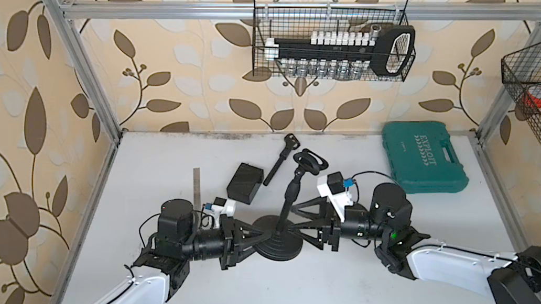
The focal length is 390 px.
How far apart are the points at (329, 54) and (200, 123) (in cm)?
53.5
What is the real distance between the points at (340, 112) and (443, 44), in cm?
33.7
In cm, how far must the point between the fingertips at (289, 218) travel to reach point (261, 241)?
7.3
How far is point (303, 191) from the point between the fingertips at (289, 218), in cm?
9.0
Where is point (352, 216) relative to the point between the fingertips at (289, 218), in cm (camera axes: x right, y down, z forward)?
11.8, -0.9, -4.1
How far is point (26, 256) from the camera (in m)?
0.847
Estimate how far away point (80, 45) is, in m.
1.016
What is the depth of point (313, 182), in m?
0.712
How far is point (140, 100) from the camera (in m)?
1.172
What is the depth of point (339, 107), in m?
1.188
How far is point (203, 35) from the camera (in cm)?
100.6
